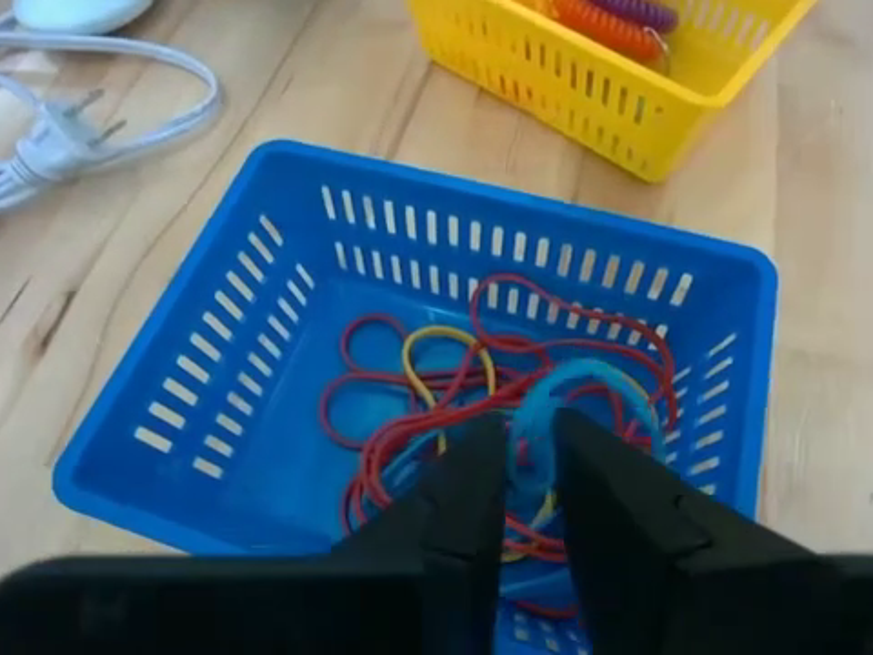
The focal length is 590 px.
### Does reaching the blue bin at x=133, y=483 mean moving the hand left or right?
left

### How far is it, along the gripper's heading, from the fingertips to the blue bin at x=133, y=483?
2.8 cm

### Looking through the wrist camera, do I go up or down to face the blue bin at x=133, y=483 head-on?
down

